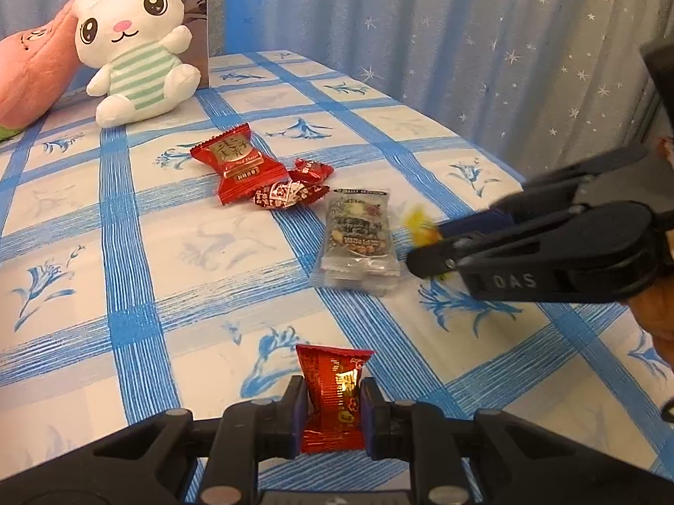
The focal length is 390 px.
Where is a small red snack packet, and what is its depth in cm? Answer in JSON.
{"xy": [334, 397], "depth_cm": 14.7}
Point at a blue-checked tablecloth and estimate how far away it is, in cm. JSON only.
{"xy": [138, 285], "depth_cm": 20.7}
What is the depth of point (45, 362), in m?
0.164
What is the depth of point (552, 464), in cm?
6.2
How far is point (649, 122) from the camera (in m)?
0.777
